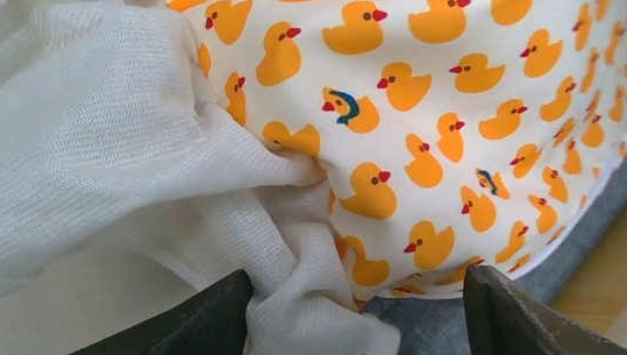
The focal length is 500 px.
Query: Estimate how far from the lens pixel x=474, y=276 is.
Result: Close to 131mm.
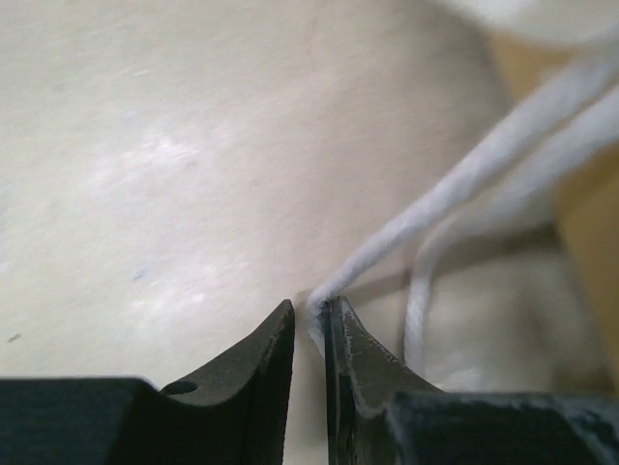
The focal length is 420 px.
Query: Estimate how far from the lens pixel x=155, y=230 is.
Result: Close to 161mm.
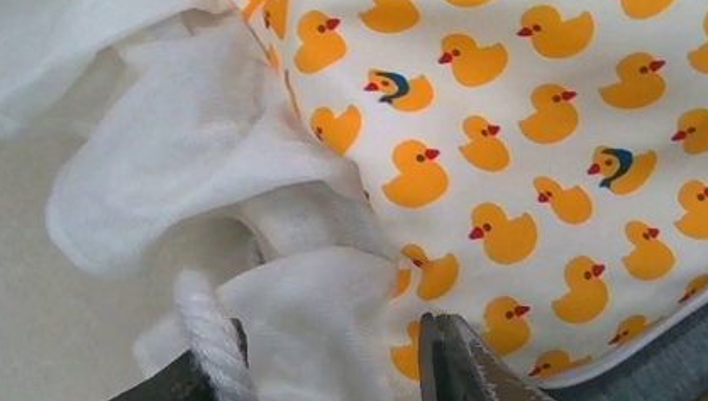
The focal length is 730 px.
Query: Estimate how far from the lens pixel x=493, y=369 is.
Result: Close to 111mm.
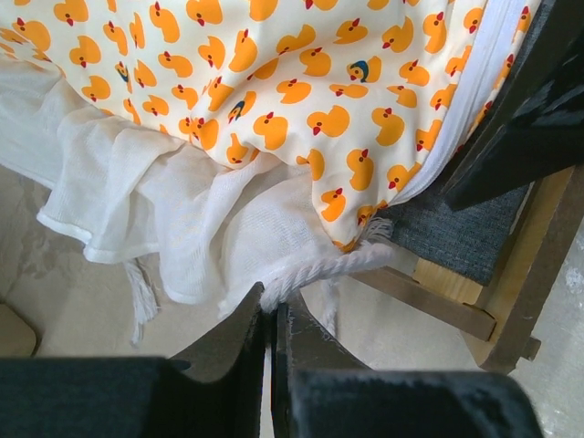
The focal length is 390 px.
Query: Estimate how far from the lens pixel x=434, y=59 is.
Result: Close to 167mm.
